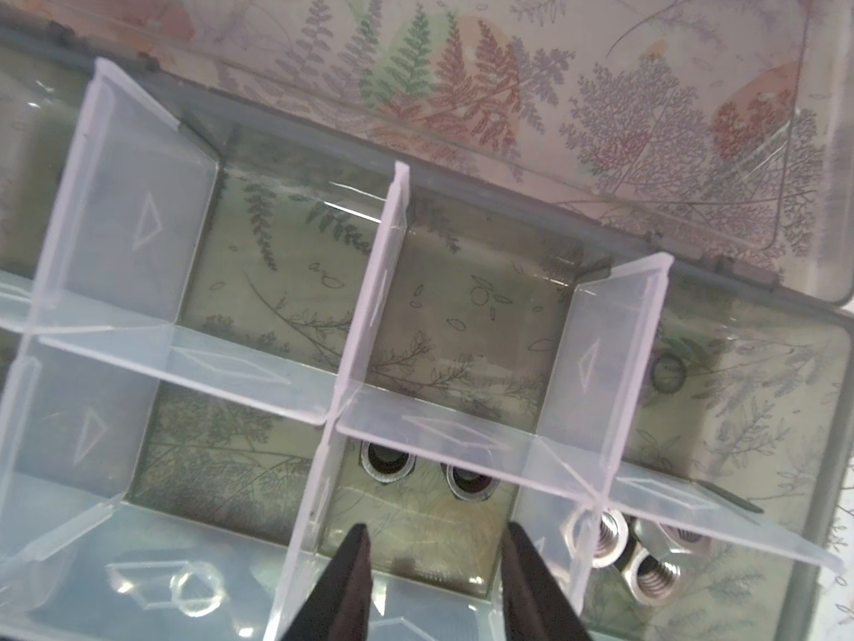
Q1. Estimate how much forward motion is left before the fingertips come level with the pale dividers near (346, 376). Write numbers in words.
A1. Eighteen millimetres

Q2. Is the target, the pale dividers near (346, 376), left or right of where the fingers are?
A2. Left

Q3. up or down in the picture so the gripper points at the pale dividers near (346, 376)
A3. Up

